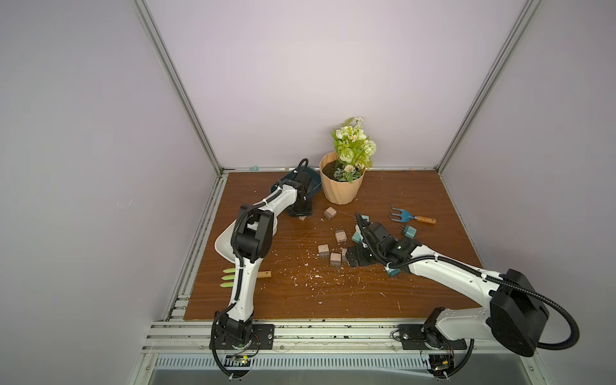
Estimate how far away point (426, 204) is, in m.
1.093
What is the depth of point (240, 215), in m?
0.608
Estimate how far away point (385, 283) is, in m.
0.858
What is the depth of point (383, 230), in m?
0.657
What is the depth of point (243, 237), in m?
0.599
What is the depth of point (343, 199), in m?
1.039
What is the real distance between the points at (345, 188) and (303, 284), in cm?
40.9
